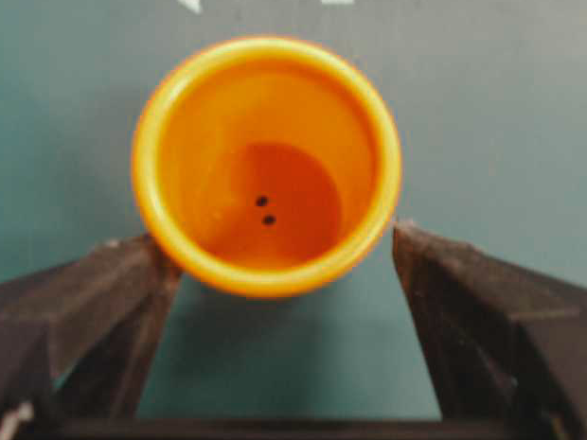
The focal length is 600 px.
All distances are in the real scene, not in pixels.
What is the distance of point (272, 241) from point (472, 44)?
0.315ft

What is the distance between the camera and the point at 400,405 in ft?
0.518

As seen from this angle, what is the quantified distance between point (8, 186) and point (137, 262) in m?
0.078

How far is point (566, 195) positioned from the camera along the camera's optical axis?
7.08 inches

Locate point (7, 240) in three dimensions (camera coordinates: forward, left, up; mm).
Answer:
(165, 80, -6)

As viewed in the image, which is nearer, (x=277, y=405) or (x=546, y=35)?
(x=277, y=405)

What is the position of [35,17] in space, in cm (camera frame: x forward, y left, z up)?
(18.8, 8.2, 6.4)

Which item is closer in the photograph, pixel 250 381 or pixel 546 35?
pixel 250 381

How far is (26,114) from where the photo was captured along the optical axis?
0.178 m

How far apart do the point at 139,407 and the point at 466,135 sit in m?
0.122

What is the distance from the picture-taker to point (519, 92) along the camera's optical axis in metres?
0.190

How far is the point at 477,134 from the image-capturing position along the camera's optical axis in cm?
18.4

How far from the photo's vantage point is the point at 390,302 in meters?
0.166

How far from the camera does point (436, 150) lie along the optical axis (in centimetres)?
18.2

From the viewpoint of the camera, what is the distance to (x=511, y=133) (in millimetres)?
185

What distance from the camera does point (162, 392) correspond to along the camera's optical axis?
15.5 cm

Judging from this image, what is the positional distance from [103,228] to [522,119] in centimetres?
13.0

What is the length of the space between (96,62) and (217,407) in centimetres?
10.9

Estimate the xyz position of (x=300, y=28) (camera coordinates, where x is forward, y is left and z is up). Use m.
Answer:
(0.192, -0.002, 0.061)

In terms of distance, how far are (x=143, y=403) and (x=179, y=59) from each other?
103mm
